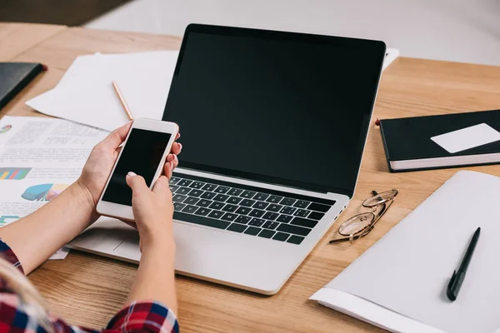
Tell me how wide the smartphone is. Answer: 5.9 centimetres
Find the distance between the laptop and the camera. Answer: 114.0 centimetres
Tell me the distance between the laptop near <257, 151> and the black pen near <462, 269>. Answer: 33.9 centimetres
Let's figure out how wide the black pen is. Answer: 0.9 centimetres
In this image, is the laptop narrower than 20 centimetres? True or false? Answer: false
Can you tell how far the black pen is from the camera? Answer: 93.1 centimetres
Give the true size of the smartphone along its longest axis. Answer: 14.2 centimetres
